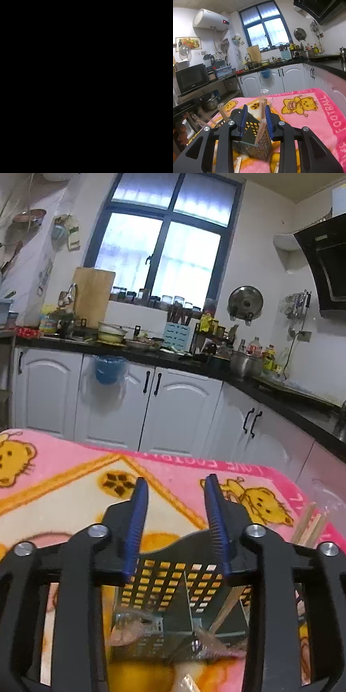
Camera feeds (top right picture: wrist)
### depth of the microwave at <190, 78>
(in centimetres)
66.8 cm

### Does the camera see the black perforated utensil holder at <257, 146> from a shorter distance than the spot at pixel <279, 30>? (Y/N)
Y

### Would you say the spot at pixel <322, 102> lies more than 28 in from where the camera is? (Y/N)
N

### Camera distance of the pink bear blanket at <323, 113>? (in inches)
11.1 in

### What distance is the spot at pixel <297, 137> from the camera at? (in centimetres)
6.4 cm

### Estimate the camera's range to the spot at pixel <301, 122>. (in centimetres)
29.7 cm

